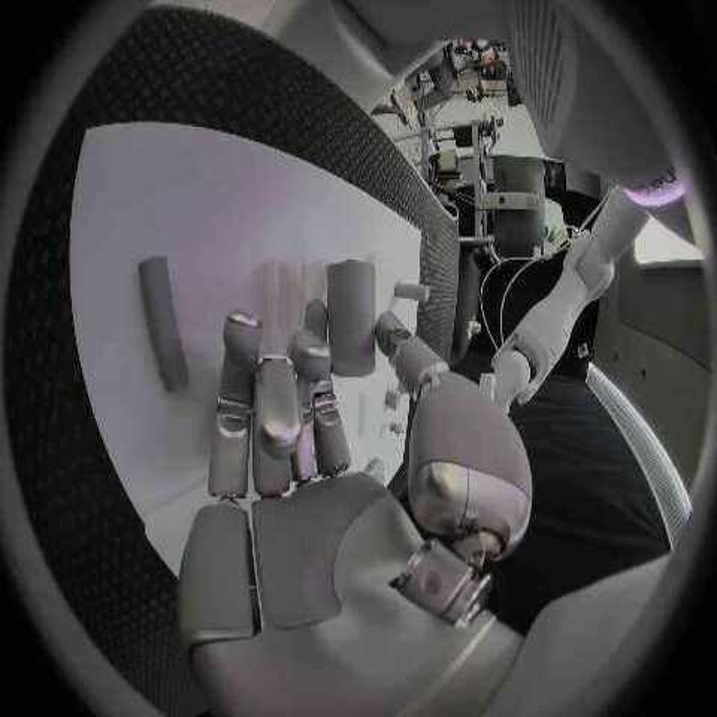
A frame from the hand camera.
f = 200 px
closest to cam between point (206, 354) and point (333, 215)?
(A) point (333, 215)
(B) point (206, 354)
B
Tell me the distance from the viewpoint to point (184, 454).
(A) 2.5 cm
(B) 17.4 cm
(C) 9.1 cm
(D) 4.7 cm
C
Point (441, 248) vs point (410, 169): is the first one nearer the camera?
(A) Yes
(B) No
B
